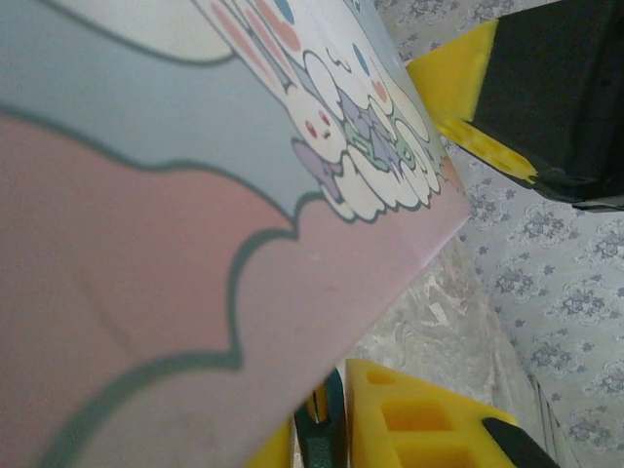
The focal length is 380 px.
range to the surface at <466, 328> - 35.2 centimeters
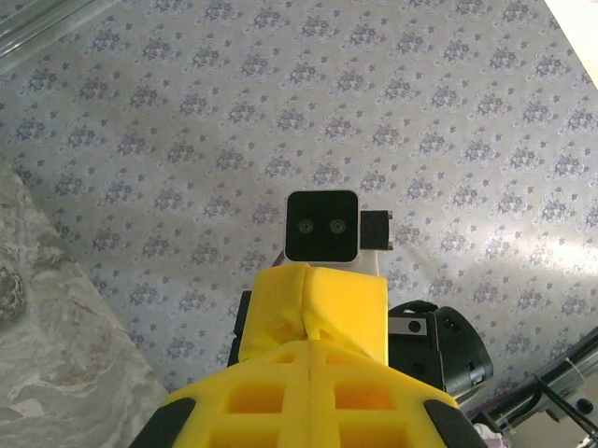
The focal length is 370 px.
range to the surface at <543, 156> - 68.9 centimeters
